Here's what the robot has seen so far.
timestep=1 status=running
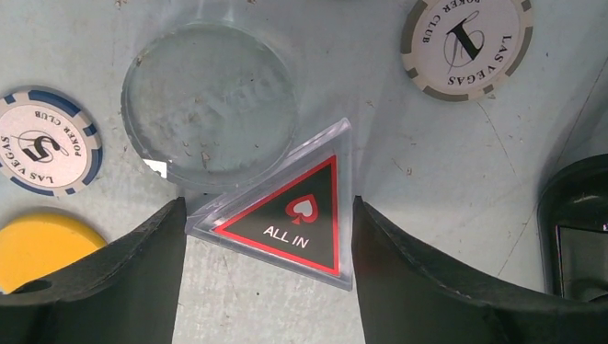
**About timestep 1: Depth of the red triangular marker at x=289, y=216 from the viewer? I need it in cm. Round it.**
About 15 centimeters

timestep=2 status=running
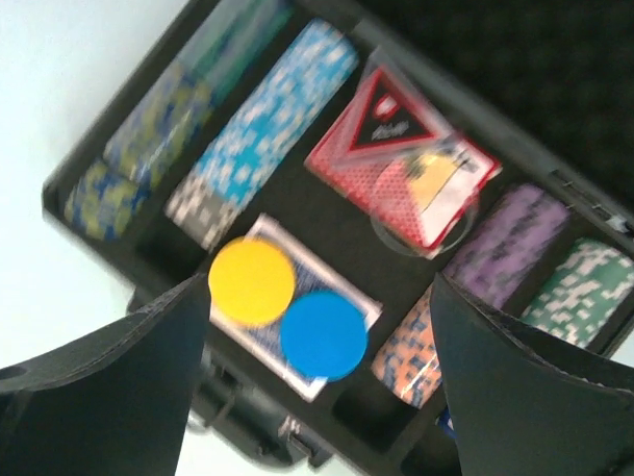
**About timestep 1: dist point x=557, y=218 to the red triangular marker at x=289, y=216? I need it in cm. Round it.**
About 10 centimeters

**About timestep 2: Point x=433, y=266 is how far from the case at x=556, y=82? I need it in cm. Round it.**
About 12 centimeters

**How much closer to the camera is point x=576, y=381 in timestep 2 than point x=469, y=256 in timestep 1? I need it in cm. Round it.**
10 centimeters

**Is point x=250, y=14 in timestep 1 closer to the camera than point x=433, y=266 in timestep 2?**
Yes

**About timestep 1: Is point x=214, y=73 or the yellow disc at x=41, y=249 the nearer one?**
Point x=214, y=73

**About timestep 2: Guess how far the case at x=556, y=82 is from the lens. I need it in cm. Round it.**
About 25 centimeters

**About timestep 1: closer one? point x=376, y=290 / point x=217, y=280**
Point x=376, y=290

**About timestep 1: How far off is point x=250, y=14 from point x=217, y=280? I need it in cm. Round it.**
About 11 centimeters

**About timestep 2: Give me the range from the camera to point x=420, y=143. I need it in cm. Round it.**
About 25 centimeters

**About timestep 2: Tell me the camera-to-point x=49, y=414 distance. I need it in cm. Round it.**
About 6 centimeters

